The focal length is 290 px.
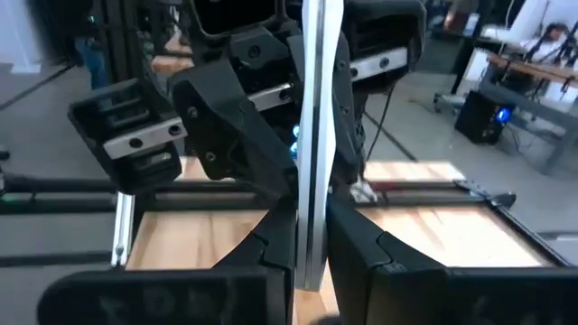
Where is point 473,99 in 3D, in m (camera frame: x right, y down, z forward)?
(2.035, -0.664, 3.173)

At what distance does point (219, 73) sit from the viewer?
0.135 meters

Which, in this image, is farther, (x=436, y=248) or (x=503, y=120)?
(x=503, y=120)

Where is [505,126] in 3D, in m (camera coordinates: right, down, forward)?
(2.319, -0.359, 3.085)

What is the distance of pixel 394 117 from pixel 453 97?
43.22 inches

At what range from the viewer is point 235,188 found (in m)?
0.584

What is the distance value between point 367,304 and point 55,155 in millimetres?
2624

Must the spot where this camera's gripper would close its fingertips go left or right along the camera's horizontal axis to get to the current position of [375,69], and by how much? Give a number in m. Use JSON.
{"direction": "right", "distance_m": 0.043}

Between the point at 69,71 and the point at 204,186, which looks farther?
the point at 69,71

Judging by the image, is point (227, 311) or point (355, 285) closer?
point (227, 311)

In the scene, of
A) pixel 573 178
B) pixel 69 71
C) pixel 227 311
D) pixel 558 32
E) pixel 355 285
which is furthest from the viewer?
pixel 69 71

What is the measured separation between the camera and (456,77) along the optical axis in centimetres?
454.6

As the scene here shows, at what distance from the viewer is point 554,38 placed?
308.9 centimetres

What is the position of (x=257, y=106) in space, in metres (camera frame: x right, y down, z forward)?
(-0.016, -0.029, 0.157)

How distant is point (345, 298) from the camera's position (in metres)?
0.075

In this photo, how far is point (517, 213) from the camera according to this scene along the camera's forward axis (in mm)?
2097

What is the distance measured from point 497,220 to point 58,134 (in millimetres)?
2880

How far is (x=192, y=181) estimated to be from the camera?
58.5cm

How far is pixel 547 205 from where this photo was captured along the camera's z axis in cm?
223.0

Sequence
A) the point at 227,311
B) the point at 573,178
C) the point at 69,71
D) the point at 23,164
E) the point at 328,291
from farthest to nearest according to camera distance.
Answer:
the point at 69,71
the point at 573,178
the point at 23,164
the point at 328,291
the point at 227,311

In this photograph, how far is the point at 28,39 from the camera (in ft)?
10.975

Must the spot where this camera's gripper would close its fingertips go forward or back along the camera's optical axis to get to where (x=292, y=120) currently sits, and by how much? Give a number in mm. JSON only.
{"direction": "forward", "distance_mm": 60}

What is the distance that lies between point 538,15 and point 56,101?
5.225 meters

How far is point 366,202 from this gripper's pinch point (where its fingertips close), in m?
0.515

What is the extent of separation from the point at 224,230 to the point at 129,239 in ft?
0.476

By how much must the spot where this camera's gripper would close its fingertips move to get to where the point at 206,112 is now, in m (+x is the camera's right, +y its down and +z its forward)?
(-0.047, -0.040, 0.023)

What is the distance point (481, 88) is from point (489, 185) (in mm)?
1357
